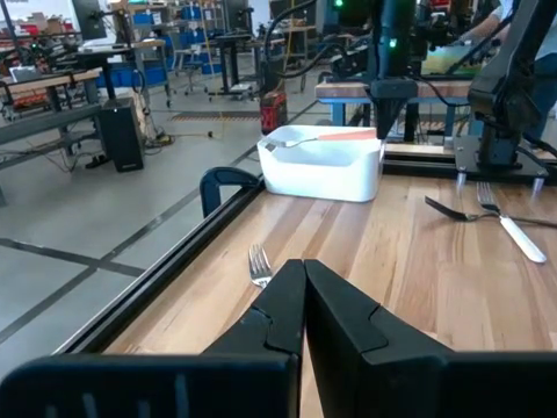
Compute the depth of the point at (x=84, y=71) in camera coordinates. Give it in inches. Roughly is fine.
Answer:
approx. 132 in
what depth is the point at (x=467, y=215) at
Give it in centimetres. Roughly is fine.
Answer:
approx. 52 cm
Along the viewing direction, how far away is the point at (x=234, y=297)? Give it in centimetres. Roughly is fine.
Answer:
approx. 39 cm
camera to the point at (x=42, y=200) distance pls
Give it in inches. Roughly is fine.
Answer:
approx. 120 in
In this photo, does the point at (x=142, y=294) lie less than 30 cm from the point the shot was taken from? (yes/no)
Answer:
no
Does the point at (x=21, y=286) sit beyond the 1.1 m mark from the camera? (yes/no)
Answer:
yes
